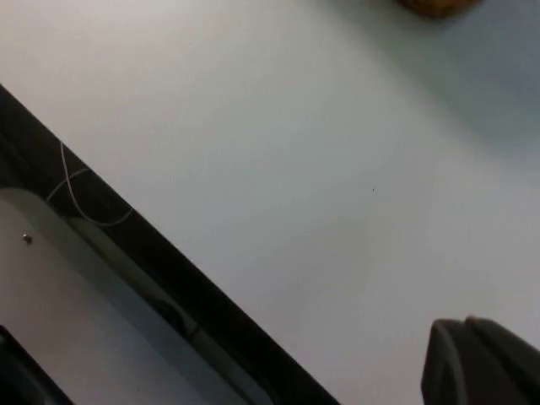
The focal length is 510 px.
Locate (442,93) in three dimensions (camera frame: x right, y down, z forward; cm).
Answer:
(11.7, -8.3, 34.8)

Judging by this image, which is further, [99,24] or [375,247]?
[99,24]

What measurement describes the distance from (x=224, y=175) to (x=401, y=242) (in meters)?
0.121

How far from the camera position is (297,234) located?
1.069ft

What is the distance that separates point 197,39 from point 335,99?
11.0cm

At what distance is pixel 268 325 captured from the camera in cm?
31.4

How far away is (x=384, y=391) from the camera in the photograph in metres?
0.298

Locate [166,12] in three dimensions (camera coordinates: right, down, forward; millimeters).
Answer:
(-75, -150, 379)

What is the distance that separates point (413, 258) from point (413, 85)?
120 mm

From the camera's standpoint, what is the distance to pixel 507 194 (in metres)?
0.329

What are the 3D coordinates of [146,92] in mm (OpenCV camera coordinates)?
(-85, -87, 360)

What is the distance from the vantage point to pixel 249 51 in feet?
1.201

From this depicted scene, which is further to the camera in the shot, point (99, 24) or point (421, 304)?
point (99, 24)

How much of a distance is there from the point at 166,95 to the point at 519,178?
240mm

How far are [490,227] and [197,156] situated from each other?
19.1cm

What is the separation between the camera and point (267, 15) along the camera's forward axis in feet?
1.219

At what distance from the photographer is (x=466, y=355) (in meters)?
0.100

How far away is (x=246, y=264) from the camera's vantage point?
323 mm

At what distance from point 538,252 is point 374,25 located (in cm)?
18.6

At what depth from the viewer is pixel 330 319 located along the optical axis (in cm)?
31.1
